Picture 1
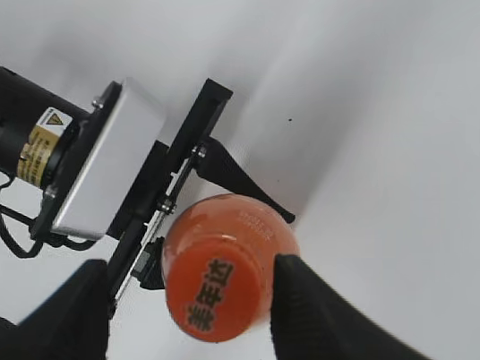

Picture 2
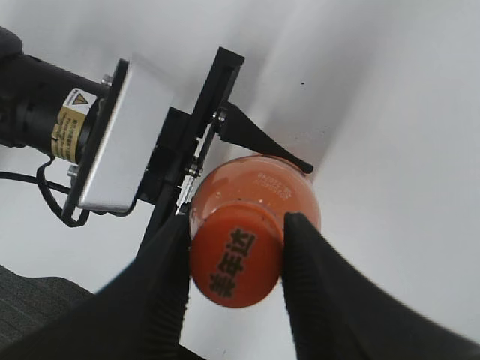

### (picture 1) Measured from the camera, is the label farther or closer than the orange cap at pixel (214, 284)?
farther

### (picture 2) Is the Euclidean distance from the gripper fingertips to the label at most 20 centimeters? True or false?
true

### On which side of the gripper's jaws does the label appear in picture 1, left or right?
left

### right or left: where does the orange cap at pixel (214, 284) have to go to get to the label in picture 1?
left

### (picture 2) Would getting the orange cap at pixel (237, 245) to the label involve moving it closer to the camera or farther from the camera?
farther

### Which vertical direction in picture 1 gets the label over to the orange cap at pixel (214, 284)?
down

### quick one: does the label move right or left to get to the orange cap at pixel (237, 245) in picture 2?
right

